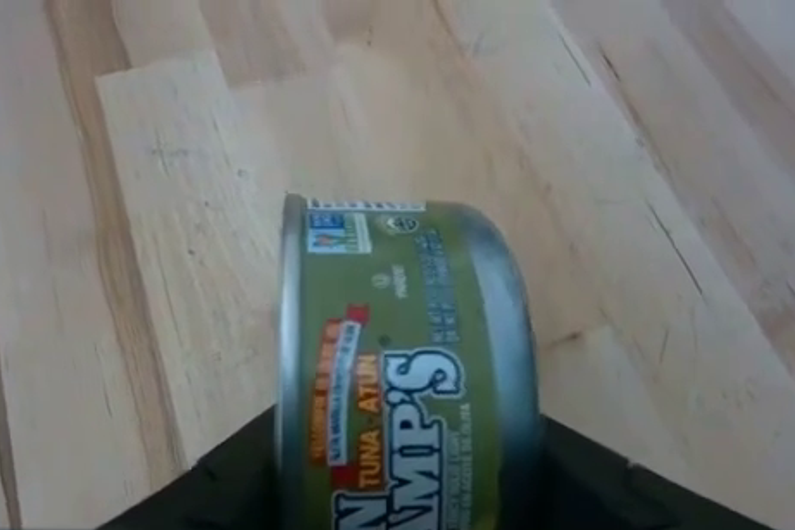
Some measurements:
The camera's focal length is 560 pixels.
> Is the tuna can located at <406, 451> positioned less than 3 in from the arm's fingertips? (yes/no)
yes
